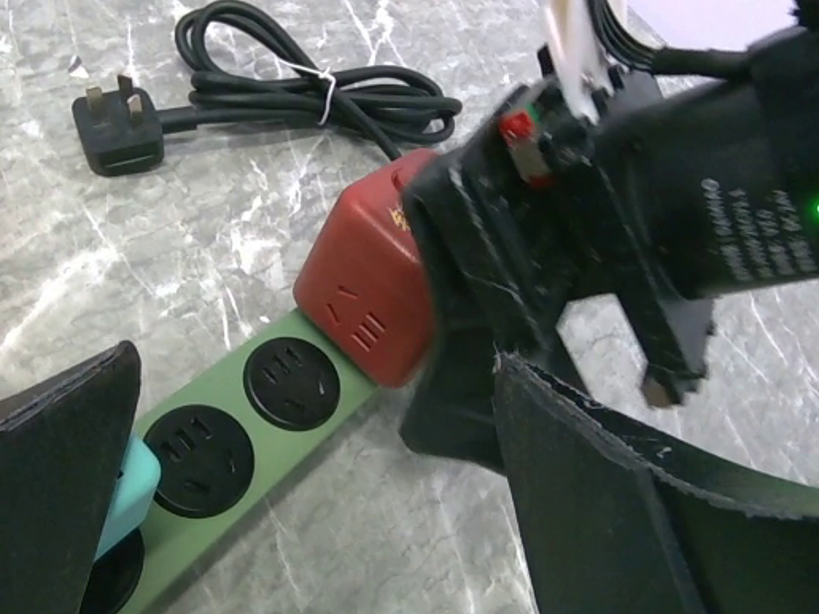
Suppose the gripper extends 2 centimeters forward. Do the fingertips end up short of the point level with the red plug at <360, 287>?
yep

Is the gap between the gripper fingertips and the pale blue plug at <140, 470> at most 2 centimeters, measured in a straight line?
nope

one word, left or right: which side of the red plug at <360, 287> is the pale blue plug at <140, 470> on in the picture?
left

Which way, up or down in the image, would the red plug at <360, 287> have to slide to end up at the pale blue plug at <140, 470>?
down

